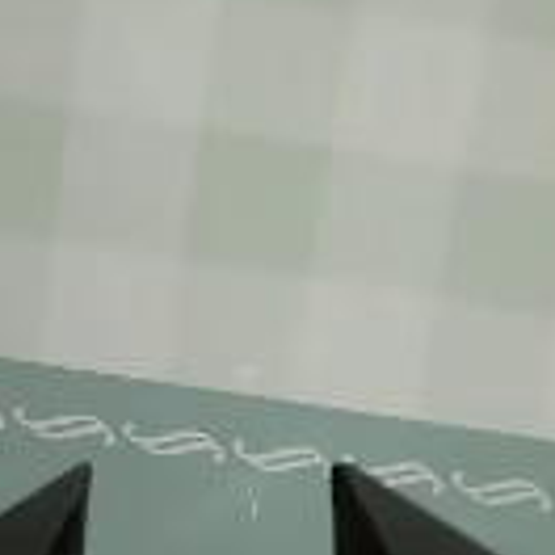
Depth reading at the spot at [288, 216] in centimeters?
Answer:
30.7
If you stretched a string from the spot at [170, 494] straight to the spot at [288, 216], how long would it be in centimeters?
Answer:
10.0
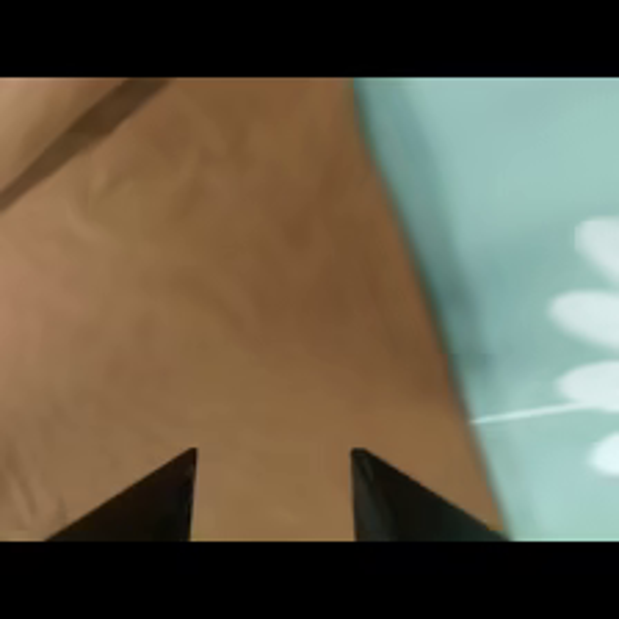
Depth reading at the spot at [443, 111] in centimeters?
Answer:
17.2
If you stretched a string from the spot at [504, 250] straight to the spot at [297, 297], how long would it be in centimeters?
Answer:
7.3
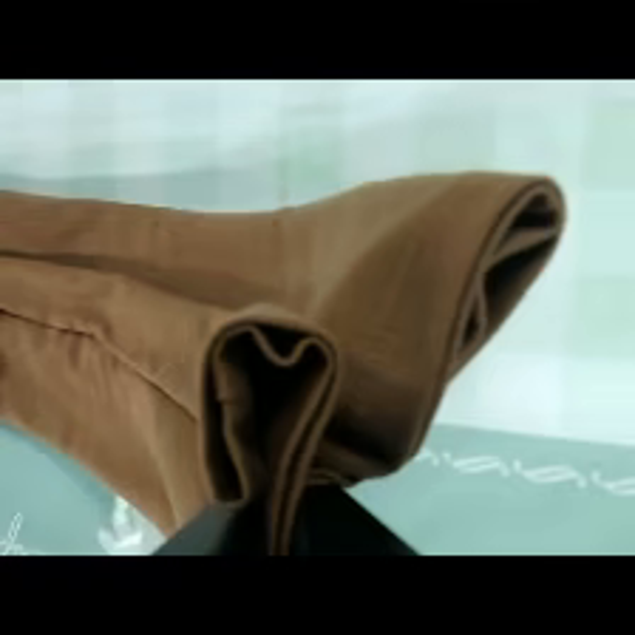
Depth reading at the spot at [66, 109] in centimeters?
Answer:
43.4
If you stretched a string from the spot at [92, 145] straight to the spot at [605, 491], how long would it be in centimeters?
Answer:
36.4
